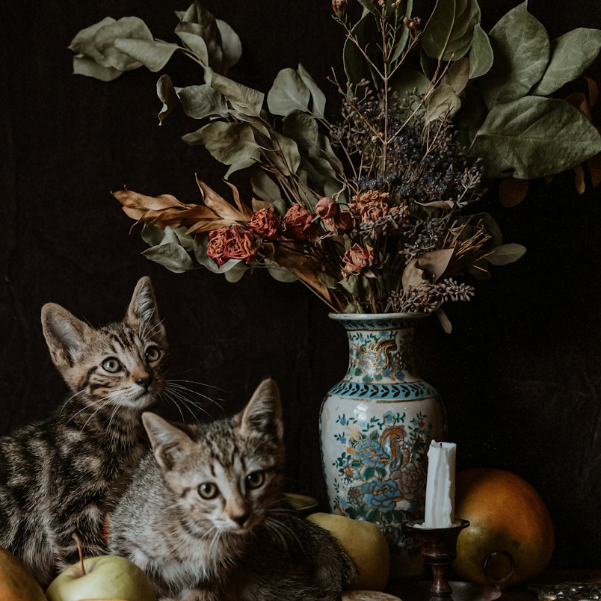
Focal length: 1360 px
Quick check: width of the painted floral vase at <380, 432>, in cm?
8.5 cm
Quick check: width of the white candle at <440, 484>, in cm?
1.8 cm
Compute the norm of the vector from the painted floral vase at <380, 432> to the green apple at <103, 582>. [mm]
228 mm
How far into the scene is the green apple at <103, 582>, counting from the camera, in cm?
83.1 cm
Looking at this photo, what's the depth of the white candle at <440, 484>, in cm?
90.9 cm
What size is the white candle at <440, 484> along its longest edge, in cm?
5.7 cm
